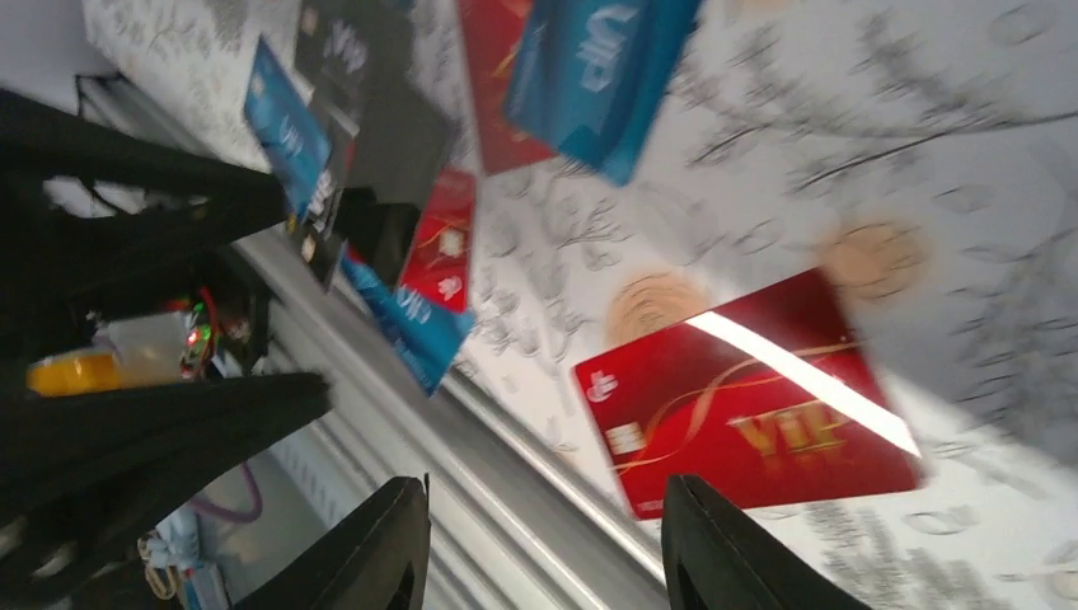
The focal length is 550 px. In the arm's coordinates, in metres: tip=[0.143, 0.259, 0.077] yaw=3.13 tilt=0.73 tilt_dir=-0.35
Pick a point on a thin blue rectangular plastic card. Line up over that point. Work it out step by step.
Thin blue rectangular plastic card: at (600, 45)
Going straight down, the gripper lands at: (724, 391)
Error right in the picture ≈ -0.039 m
Error up in the picture ≈ 0.093 m
Picture right, in the arm's axes = (cos(yaw), sin(yaw)) = (cos(3.13), sin(3.13)) = (-1.000, 0.012)
Picture up, in the arm's axes = (-sin(yaw), cos(yaw)) = (-0.012, -1.000)
Move = error right * picture right + error up * picture up = -0.039 * (-1.000, 0.012) + 0.093 * (-0.012, -1.000) = (0.038, -0.093) m
Target = tip + move = (0.143, 0.259) + (0.038, -0.093) = (0.181, 0.166) m
Distance to move = sqrt(0.038^2 + (-0.093)^2) = 0.100 m
Lined up before the move (within 0.02 m)? 0.100 >= 0.02, so no
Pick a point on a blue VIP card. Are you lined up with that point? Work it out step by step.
Blue VIP card: at (294, 140)
Going straight down, the gripper lands at: (724, 391)
Error right in the picture ≈ -0.226 m
Error up in the picture ≈ 0.080 m
Picture right, in the arm's axes = (cos(yaw), sin(yaw)) = (cos(3.13), sin(3.13)) = (-1.000, 0.012)
Picture up, in the arm's axes = (-sin(yaw), cos(yaw)) = (-0.012, -1.000)
Move = error right * picture right + error up * picture up = -0.226 * (-1.000, 0.012) + 0.080 * (-0.012, -1.000) = (0.225, -0.083) m
Target = tip + move = (0.143, 0.259) + (0.225, -0.083) = (0.368, 0.176) m
Distance to move = sqrt(0.225^2 + (-0.083)^2) = 0.240 m
Lined up (within 0.02 m)? 0.240 >= 0.02, so no
